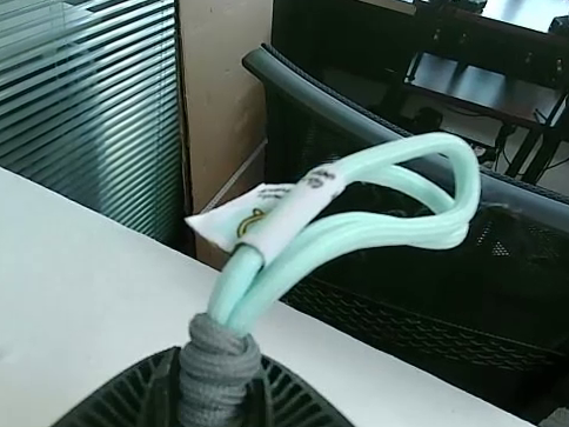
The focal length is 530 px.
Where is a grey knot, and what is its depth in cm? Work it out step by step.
Location: (220, 360)
Edges: (181, 397), (243, 411)
Apparent span = sqrt((243 - 181)**2 + (411 - 397)**2) = 64 px
Real span ~ 1.5 cm
Depth = focal length * real span / apparent span = 530 * 1.5 / 64 = 12.4 cm
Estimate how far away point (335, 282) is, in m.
0.703
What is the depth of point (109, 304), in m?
0.516
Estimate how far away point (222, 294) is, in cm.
12.4
